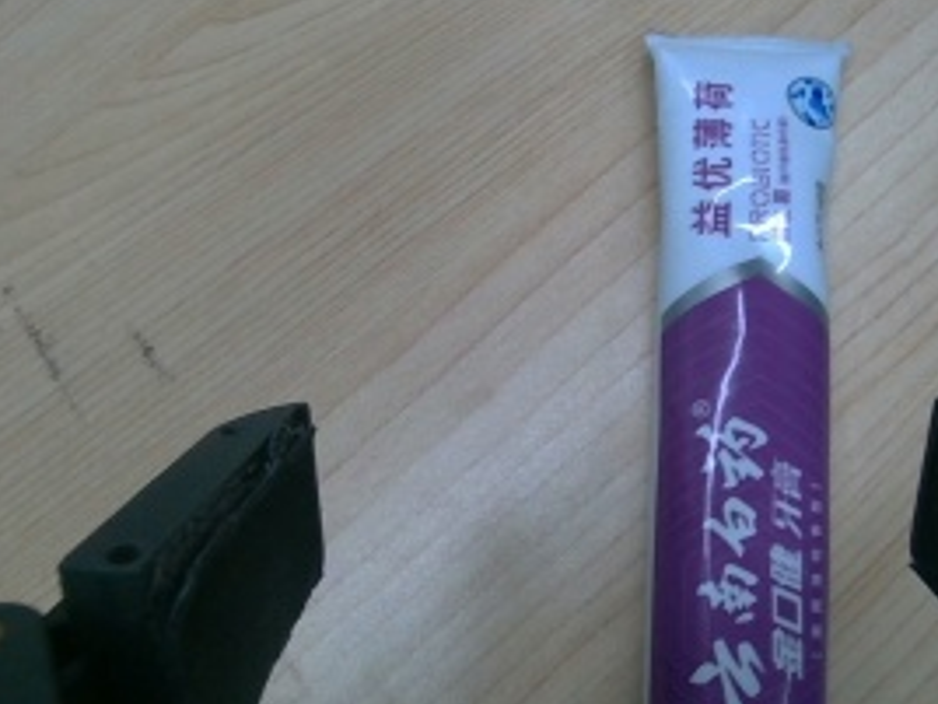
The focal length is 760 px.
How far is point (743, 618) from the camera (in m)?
0.132
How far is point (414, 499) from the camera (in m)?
0.165
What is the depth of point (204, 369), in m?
0.176
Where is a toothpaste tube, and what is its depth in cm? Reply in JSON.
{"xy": [747, 89], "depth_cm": 16.5}
